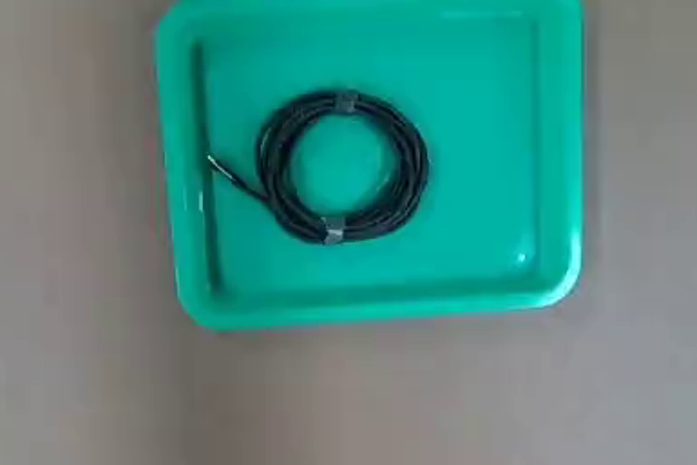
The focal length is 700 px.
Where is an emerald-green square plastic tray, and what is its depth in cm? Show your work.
Location: (475, 53)
Opposite edges: (165, 165), (581, 135)
Span in pixels = √((581 − 165)² + (165 − 135)²) = 417 px
True span ≈ 33.7 cm
Depth = focal length × true span ÷ span in pixels = 700 × 33.7 ÷ 417 = 56.6 cm
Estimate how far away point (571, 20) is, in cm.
54.5
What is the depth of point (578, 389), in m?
0.617
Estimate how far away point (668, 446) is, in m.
0.623
